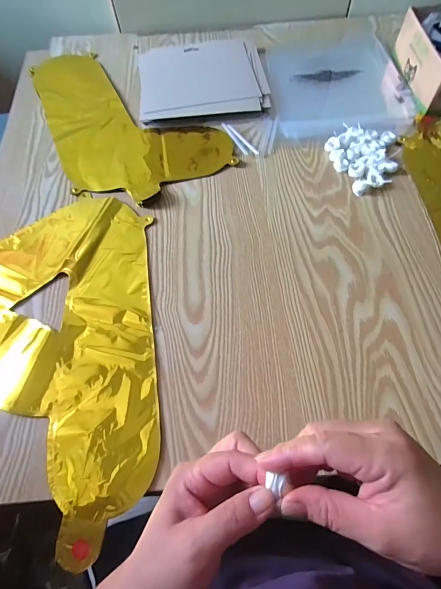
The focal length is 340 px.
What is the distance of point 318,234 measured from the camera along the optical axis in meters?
0.438

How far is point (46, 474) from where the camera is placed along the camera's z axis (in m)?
0.317

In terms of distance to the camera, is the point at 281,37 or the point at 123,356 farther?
the point at 281,37

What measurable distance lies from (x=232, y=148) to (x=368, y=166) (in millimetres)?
200

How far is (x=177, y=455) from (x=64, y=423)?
0.118m

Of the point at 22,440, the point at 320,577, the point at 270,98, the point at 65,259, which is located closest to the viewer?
the point at 320,577

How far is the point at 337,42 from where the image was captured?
648 mm

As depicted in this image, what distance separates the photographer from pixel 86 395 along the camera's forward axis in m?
0.352

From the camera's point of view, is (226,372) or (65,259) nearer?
(226,372)

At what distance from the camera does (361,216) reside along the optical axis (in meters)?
0.449

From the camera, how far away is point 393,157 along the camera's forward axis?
48.5 cm

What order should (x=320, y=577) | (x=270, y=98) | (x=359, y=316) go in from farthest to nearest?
(x=270, y=98) > (x=359, y=316) > (x=320, y=577)

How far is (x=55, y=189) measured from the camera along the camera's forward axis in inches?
19.62

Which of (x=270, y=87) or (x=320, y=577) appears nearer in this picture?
(x=320, y=577)

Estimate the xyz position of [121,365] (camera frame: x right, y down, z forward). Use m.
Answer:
(-0.107, 0.076, 0.365)

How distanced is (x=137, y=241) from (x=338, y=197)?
11.08 inches

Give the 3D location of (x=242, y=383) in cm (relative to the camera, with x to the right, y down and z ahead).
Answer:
(2.2, 9.2, 35.1)

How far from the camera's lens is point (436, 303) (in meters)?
0.386

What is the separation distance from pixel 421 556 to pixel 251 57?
0.717 metres

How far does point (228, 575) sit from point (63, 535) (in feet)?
0.624

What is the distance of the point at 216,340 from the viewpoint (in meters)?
0.375

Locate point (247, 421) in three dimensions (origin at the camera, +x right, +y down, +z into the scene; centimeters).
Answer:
(2.6, 12.5, 33.3)

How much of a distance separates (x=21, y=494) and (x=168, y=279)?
0.845 feet
